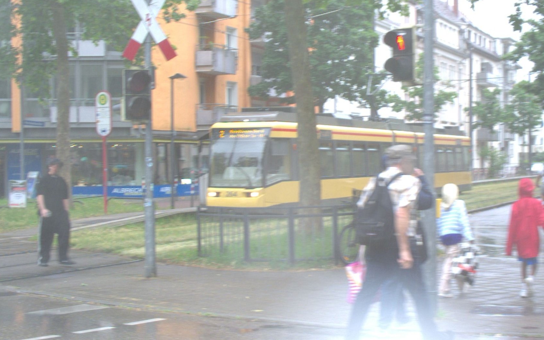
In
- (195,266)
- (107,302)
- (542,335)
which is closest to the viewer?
(542,335)

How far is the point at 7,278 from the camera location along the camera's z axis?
1715 centimetres

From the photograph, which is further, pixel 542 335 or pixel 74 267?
pixel 74 267

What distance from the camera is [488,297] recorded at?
13348 millimetres

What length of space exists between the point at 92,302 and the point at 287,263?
4486 mm

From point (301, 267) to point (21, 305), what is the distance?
17.5ft

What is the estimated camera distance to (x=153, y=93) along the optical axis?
46430 millimetres

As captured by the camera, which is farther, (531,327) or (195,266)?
(195,266)

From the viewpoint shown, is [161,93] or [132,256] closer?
[132,256]

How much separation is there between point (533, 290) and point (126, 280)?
6.05 metres

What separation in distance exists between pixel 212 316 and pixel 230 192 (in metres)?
20.4

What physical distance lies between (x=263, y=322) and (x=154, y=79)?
117ft

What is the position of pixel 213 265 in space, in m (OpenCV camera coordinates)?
(-0.97, 1.57, 18.32)

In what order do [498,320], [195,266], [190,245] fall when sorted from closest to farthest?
[498,320], [195,266], [190,245]

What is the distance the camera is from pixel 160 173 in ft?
156

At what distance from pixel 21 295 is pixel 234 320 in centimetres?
395

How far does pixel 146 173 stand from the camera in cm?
4801

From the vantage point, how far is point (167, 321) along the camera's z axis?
11.6 m

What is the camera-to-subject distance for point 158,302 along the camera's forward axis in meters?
13.4

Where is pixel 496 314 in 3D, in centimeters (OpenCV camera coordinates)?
(246, 157, 1213)

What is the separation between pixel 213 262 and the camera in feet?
60.5

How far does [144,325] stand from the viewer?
11.5m

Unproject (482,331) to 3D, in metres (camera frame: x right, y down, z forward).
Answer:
(2.04, 1.55, 10.73)
